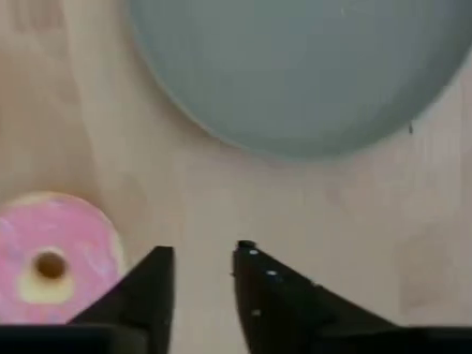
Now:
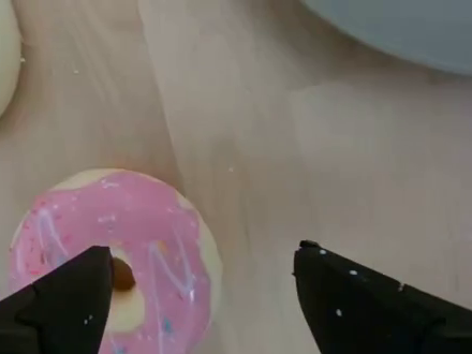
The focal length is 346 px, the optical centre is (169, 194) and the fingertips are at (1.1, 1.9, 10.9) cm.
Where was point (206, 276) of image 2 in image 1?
[116, 266]
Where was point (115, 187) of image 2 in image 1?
[57, 205]
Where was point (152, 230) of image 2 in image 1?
[83, 236]
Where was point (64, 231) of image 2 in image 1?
[20, 234]
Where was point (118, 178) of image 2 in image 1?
[59, 200]
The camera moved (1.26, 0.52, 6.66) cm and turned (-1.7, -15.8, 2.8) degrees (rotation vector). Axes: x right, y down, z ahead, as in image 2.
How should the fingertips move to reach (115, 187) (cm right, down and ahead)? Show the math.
Same point in image 1: (57, 205)
Lens distortion: small
With the camera's turn undone = (57, 205) rotated by (1.7, 15.8, -2.8) degrees = (156, 197)
Shift in x = 156 − 115 = 41 px
Pixels from centre = 156 − 169 = -13 px
Depth = (focal length × move right − pixels from centre × move ahead) / shift = (346 × 1.26 − (-13) × 6.66) / 41 = (435.96 − (-86.58)) / 41 = 522.54 / 41 = 12.7 cm
Right of the camera = (x − centre x) × depth / focal length = (115 − 169) × 12.7 / 346 = -2.0 cm
Down from the camera = (y − centre y) × depth / focal length = (187 − 194) × 12.7 / 346 = -0.3 cm
Offset = (right, down, depth) − fingertips = (-2.0, -0.3, 12.7) − (1.1, 1.9, 10.9) = (-3.1, -2.2, 1.8) cm
Between the fingers? no
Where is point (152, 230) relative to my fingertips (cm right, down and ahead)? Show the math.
Same point in image 1: (83, 236)
Lens distortion: small
With the camera's turn undone = (83, 236) rotated by (1.7, 15.8, -2.8) degrees = (182, 226)
Shift in x = 182 − 152 = 30 px
Pixels from centre = 182 − 169 = 13 px
Depth = (focal length × move right − pixels from centre × move ahead) / shift = (346 × 1.26 − 13 × 6.66) / 30 = (435.96 − 86.58) / 30 = 349.38 / 30 = 11.6 cm
Right of the camera = (x − centre x) × depth / focal length = (152 − 169) × 11.6 / 346 = -0.6 cm
Down from the camera = (y − centre y) × depth / focal length = (230 − 194) × 11.6 / 346 = 1.2 cm
Offset = (right, down, depth) − fingertips = (-0.6, 1.2, 11.6) − (1.1, 1.9, 10.9) = (-1.7, -0.7, 0.7) cm
Between the fingers? maybe
